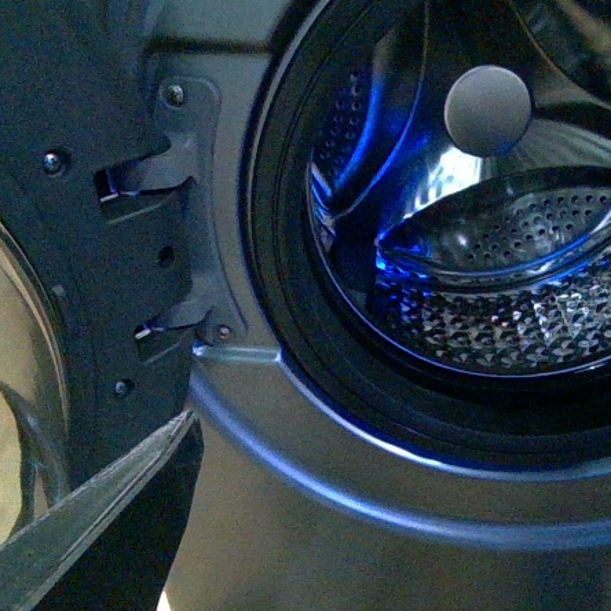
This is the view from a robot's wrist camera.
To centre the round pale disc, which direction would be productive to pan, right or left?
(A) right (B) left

(A)

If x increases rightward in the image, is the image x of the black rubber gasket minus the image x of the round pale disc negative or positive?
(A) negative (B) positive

(A)

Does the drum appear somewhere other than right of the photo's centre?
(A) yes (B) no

(B)

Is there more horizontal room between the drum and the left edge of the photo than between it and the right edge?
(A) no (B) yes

(B)

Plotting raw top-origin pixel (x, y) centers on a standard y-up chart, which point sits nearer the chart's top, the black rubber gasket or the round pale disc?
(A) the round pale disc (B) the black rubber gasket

(B)

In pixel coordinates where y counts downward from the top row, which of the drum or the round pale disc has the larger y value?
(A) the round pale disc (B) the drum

(B)

